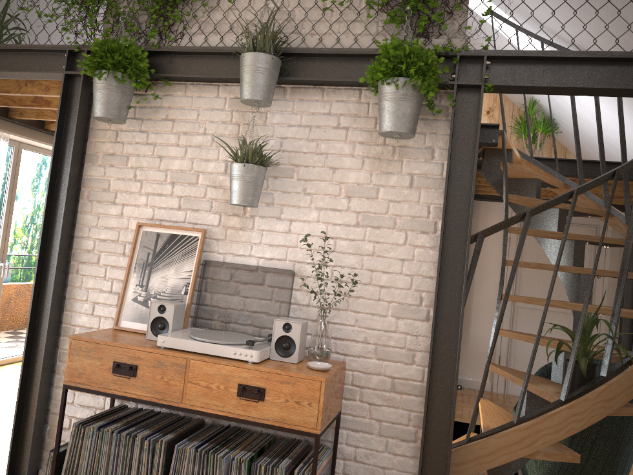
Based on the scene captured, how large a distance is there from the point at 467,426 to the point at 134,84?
4.31 m

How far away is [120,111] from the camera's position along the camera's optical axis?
120 inches

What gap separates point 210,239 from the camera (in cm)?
309

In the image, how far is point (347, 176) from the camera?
2.92 m

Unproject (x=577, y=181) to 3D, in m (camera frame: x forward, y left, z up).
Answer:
(5.46, -2.50, 0.53)

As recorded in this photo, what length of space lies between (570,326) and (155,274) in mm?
5598

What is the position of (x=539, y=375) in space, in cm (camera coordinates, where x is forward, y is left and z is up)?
(460, -177, -109)

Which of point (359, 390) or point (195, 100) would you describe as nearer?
point (359, 390)

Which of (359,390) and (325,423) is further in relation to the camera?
(359,390)

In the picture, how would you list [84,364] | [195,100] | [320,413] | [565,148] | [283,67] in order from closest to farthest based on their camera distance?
[320,413], [84,364], [283,67], [195,100], [565,148]

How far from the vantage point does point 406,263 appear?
2.82 m

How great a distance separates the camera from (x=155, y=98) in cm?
311

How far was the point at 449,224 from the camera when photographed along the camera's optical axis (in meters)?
2.74

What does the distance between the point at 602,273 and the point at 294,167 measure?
2135mm

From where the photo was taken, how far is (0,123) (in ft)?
16.6

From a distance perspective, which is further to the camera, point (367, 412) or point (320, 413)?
point (367, 412)

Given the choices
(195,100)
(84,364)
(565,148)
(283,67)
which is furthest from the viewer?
(565,148)

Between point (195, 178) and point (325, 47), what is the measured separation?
99 cm

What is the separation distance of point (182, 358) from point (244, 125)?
1.26 m

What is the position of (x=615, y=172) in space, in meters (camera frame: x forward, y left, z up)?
(2.89, -1.51, 0.33)

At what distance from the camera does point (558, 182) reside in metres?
4.54

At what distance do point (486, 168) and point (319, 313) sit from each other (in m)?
2.32

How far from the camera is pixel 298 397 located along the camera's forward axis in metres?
2.45
